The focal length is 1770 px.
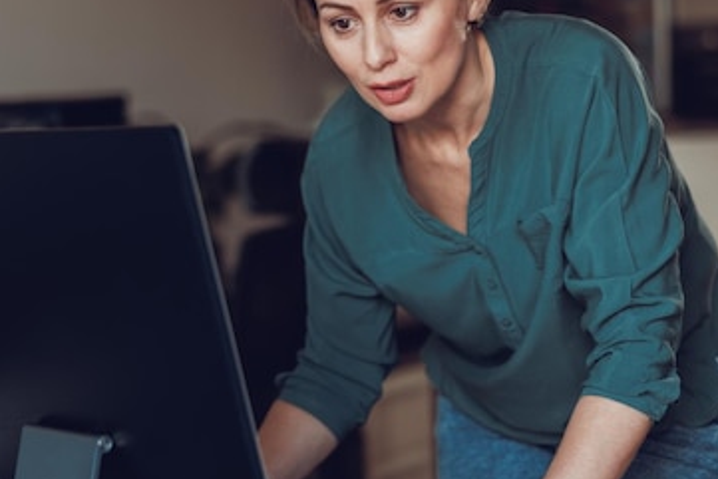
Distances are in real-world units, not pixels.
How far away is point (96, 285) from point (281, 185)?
2.84m

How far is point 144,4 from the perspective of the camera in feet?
14.6

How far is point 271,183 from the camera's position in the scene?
13.4 feet

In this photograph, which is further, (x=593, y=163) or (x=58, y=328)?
(x=593, y=163)

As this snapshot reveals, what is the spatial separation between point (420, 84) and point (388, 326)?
36cm

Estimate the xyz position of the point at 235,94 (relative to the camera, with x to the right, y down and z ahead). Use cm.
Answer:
(-34, -40, 489)

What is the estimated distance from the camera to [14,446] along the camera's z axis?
1.40 metres

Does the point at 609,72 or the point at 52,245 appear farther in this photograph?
the point at 609,72

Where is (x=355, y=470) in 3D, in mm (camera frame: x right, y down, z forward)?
(-9, 514, 3965)

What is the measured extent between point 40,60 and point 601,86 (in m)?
2.63

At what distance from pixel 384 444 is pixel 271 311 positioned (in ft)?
2.42

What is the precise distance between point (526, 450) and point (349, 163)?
42 cm

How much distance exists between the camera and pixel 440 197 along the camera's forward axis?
1.83 meters

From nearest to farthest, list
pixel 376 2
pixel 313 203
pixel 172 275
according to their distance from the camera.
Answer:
1. pixel 172 275
2. pixel 376 2
3. pixel 313 203

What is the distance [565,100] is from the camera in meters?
1.68

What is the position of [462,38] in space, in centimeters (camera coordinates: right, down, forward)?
(10, -19, 165)

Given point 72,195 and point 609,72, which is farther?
point 609,72

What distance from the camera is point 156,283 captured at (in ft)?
3.97

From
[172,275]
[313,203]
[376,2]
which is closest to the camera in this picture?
[172,275]

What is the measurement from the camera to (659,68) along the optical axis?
243 inches

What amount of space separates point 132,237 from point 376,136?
25.3 inches

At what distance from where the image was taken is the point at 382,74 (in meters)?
1.57

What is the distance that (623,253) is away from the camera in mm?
1601
